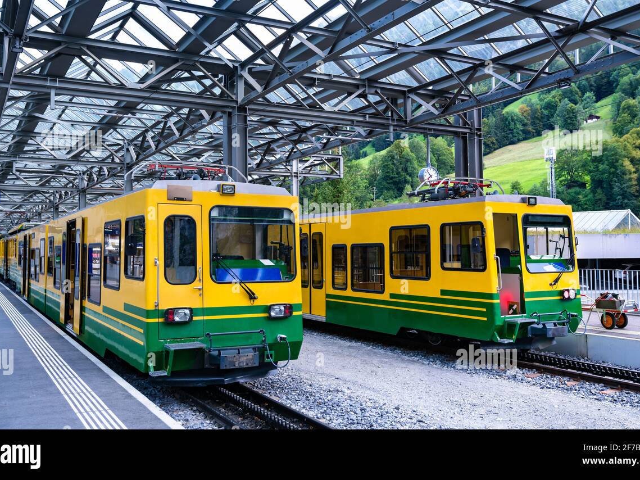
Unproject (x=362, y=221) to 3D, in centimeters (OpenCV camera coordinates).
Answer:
(95, -42, 1247)

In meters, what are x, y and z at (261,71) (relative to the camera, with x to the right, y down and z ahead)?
(-1.49, -4.31, 14.39)

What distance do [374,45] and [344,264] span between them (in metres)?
5.04

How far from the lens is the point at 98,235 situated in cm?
916

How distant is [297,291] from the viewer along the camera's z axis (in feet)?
25.9

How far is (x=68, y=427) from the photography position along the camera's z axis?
5.55 m

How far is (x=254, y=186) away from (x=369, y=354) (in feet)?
15.9

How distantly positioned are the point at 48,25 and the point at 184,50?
287cm

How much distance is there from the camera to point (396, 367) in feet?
32.5

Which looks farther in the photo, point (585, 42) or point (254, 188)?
point (585, 42)

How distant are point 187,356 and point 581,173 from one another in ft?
217

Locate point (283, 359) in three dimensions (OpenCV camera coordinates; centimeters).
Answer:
(-51, 166, 784)

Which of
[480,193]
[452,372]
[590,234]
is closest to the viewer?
[452,372]

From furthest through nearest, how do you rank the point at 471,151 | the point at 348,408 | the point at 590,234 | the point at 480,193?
the point at 590,234, the point at 471,151, the point at 480,193, the point at 348,408

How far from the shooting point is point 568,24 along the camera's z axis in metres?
11.8

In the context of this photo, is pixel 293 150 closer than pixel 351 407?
No

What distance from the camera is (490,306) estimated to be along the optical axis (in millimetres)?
9386

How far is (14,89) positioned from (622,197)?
5921cm

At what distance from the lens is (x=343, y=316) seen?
12976 mm

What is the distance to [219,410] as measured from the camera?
695 centimetres

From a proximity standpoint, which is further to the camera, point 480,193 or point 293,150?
point 293,150

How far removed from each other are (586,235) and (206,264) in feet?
63.7

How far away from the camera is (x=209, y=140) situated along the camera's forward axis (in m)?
23.6
